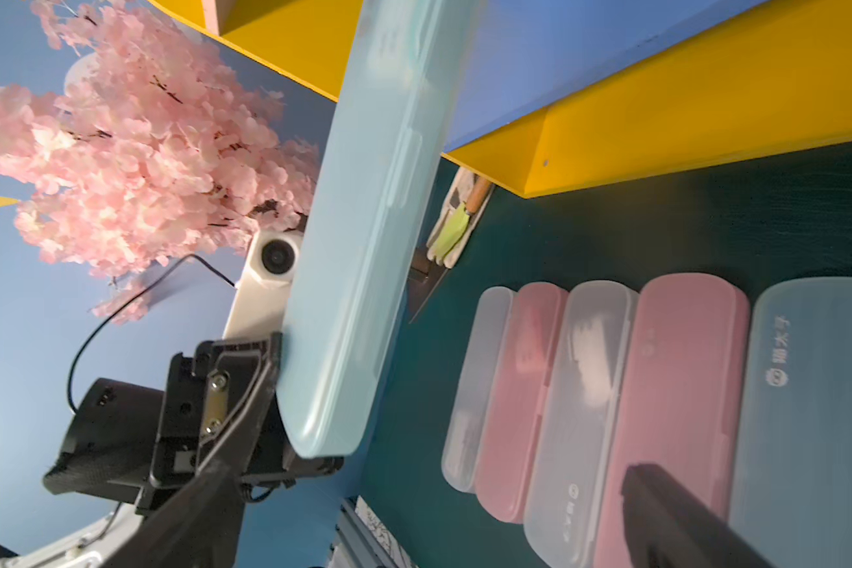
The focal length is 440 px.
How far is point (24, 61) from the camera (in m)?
0.717
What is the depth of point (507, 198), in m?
0.626
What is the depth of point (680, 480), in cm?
27.5
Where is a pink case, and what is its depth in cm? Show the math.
Location: (688, 338)
Edge pixels: (612, 447), (731, 467)
Apparent size = sqrt((731 - 612)**2 + (467 - 447)**2) = 121 px
True size ~ 7.6 cm
Depth = focal length * true size / apparent size = 440 * 7.6 / 121 = 27.6 cm
